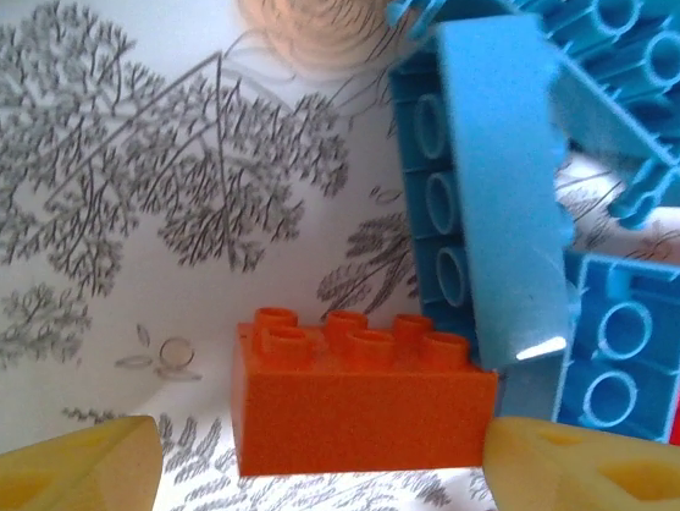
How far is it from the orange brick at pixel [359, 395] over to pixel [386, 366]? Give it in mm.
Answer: Looks like 8 millimeters.
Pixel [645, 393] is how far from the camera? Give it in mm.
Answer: About 111 millimeters from the camera.
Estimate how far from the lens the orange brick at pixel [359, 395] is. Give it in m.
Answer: Approximately 0.086 meters.
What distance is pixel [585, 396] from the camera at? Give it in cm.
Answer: About 10.5 centimeters from the camera.
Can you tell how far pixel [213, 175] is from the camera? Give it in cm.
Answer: 10.7 centimeters, roughly.
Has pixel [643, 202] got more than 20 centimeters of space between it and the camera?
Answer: no
